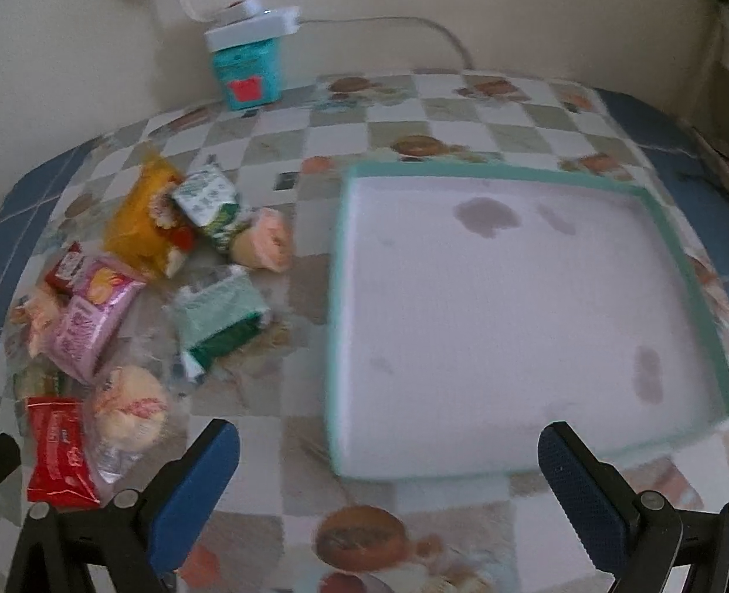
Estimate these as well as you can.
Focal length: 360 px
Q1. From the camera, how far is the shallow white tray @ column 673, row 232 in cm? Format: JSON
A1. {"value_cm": 25.5}

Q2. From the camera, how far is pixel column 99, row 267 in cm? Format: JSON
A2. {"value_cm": 24.1}

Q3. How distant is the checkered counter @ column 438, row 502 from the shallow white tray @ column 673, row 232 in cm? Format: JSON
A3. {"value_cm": 32.9}

